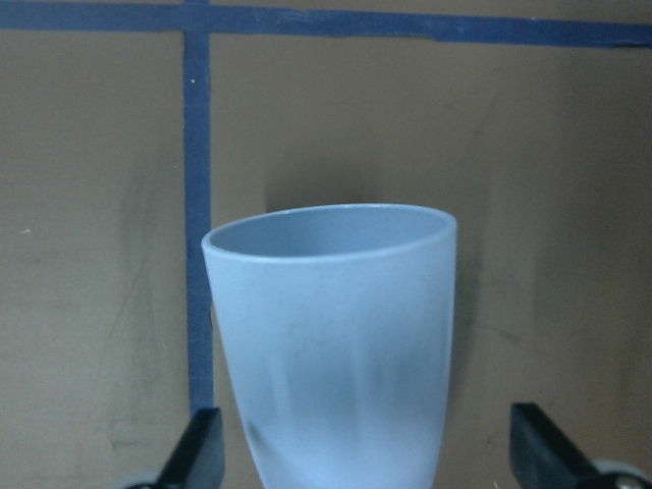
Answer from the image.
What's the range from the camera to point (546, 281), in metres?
0.201m
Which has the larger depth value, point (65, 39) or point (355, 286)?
point (65, 39)
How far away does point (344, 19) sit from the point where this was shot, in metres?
0.180m
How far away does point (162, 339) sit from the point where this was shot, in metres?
0.193m
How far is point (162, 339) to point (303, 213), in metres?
0.078m
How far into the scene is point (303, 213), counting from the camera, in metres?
0.184m
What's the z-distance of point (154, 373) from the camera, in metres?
0.195m
